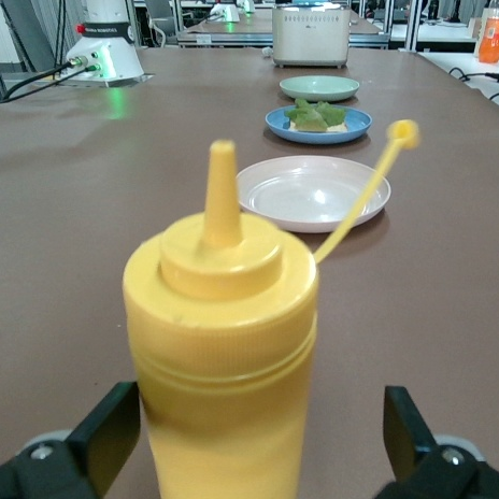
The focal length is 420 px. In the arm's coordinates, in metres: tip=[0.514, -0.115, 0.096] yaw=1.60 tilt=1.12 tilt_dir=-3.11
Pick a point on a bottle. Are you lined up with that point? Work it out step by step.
Bottle: pixel (221, 338)
Spot straight below the gripper: (265, 394)
Offset right in the picture: about -0.008 m
Offset up in the picture: about -0.028 m (measured parallel to the ground, though from here the point appears above the landing spot)
Picture right, in the arm's axes = (cos(yaw), sin(yaw)) = (cos(1.60), sin(1.60)) = (-0.029, 1.000)
Picture up, in the arm's axes = (-sin(yaw), cos(yaw)) = (-1.000, -0.029)
Move = offset right * picture right + offset up * picture up = -0.008 * (-0.029, 1.000) + (-0.028) * (-1.000, -0.029) = (0.028, -0.007) m
Target = tip + move = (0.514, -0.115) + (0.028, -0.007) = (0.542, -0.122) m
Distance to move = sqrt(0.028^2 + (-0.007)^2) = 0.029 m
Lined up (within 0.02 m)? 0.029 >= 0.02, so no
